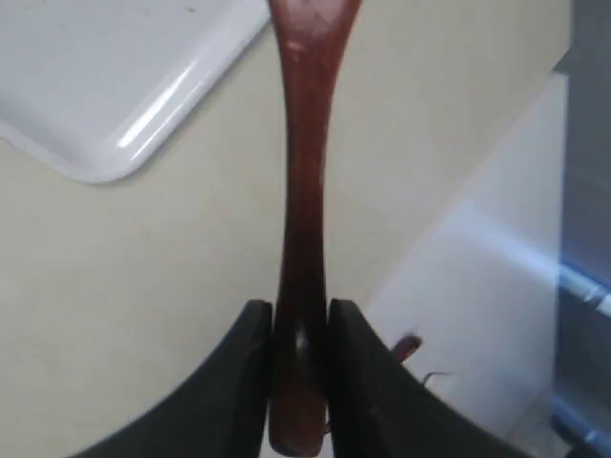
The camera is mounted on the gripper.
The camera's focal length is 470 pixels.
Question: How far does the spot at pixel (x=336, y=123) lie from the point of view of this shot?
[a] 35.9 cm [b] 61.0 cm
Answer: [a]

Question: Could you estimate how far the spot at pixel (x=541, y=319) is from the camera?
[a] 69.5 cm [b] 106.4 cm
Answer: [b]

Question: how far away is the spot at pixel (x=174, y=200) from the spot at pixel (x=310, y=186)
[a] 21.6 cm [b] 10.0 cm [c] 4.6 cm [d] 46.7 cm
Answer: [a]

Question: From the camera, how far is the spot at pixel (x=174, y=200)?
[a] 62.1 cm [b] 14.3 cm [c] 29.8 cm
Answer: [c]

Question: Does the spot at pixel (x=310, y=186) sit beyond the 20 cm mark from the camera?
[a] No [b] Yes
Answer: [a]

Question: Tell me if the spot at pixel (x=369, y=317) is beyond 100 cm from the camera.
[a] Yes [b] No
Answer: [b]

